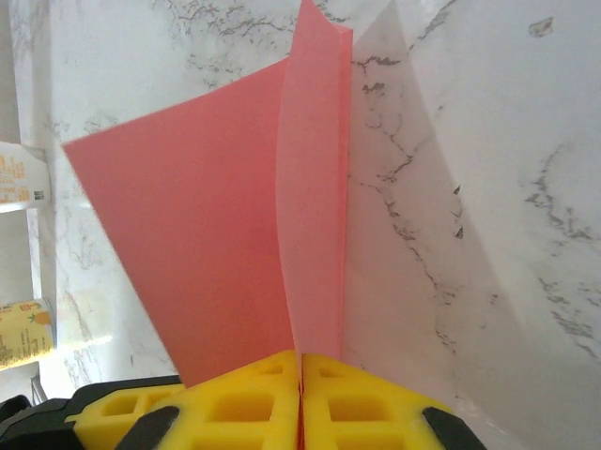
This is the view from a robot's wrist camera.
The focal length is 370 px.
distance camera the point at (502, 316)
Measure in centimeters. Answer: Roughly 8.3 centimeters.
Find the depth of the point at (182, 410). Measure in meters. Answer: Roughly 0.063 meters.
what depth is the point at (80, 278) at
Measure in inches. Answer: Roughly 13.2 inches.
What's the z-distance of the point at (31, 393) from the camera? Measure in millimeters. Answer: Roughly 606 millimeters.
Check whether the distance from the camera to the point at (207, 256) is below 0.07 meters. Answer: No.
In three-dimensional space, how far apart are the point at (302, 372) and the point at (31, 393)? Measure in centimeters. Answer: Roughly 73.4 centimeters.
